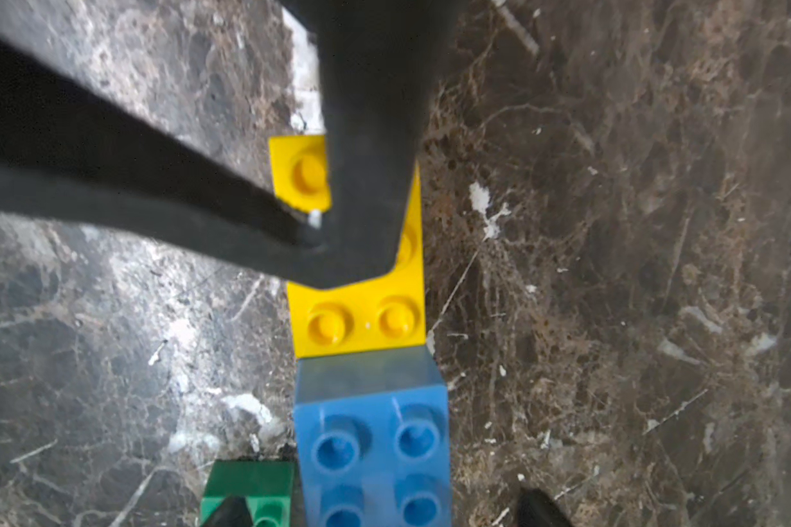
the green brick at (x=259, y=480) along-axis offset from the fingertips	0.051 metres
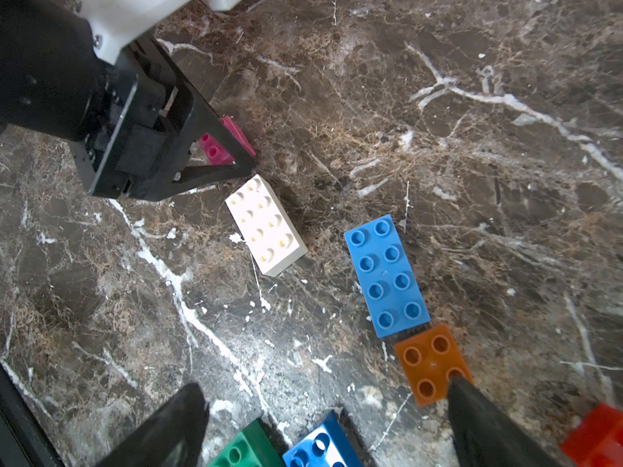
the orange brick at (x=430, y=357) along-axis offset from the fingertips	0.047 metres
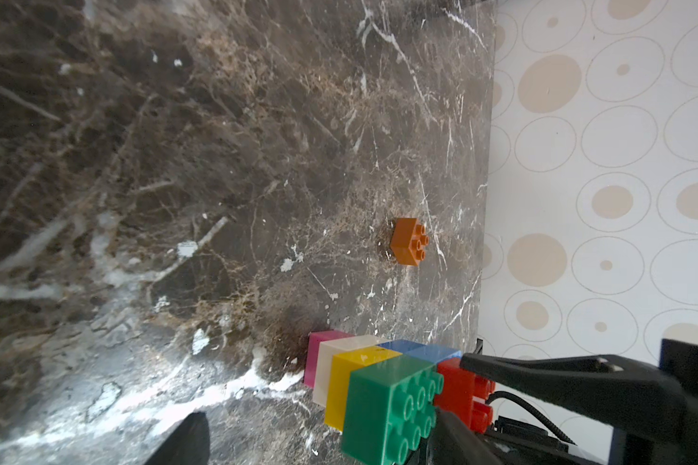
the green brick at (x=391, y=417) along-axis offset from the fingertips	0.024 metres
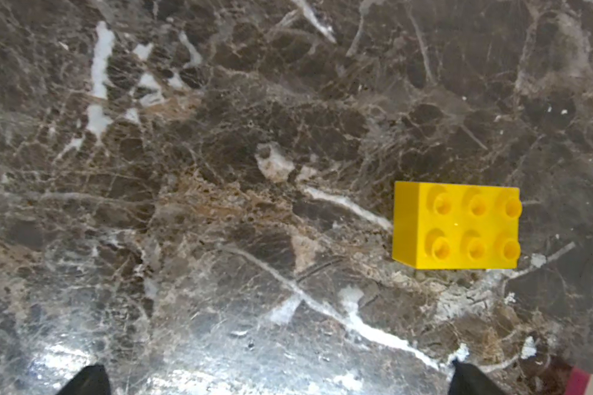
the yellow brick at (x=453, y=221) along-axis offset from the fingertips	0.067 metres
